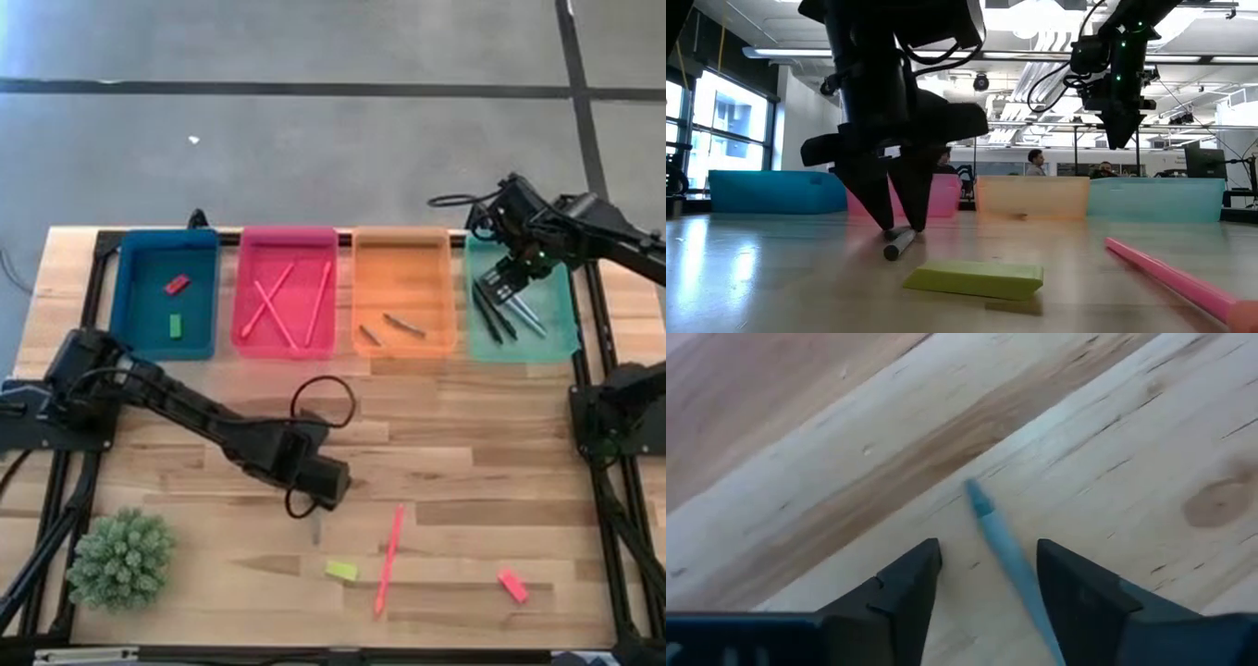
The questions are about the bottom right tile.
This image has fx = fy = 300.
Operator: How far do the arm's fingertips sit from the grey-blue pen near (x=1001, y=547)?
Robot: 0.6 cm.
